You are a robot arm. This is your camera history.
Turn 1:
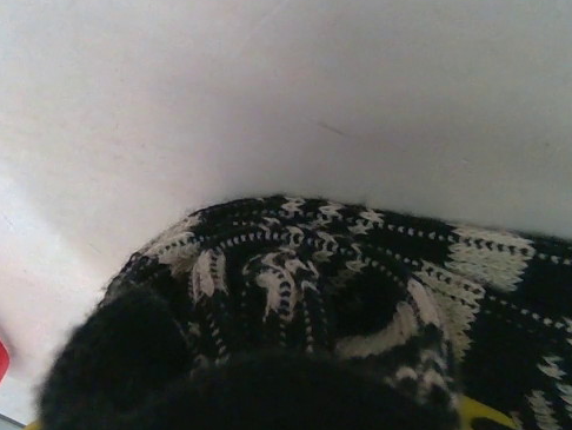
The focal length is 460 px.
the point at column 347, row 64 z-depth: 0.06 m
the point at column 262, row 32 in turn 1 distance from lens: 0.06 m
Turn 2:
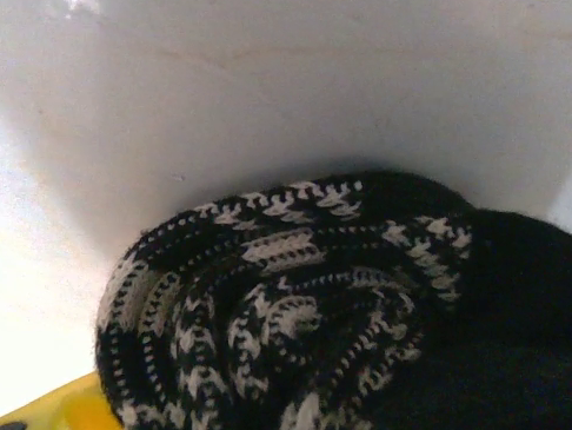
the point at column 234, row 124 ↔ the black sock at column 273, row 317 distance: 0.03 m
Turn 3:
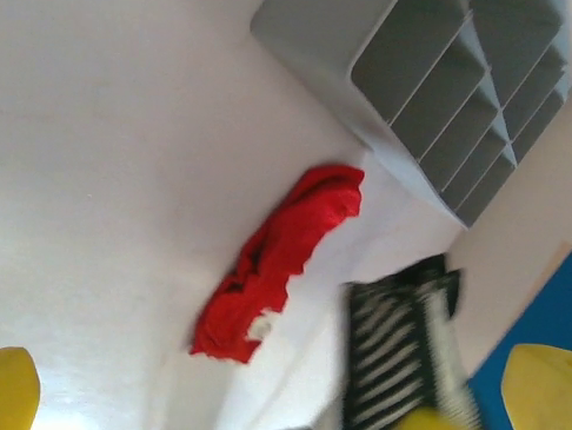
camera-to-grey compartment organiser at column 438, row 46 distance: 0.26 m
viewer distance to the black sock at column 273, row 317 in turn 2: 0.07 m
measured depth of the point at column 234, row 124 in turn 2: 0.06 m
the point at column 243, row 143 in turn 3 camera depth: 0.31 m
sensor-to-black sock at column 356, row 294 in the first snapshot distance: 0.08 m
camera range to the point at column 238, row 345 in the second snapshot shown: 0.07 m
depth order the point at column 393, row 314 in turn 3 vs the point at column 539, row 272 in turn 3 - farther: the point at column 539, row 272 in turn 3
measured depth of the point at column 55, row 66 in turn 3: 0.20 m
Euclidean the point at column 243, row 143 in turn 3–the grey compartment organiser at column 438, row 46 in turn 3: 0.13 m
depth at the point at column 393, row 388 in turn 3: 0.18 m
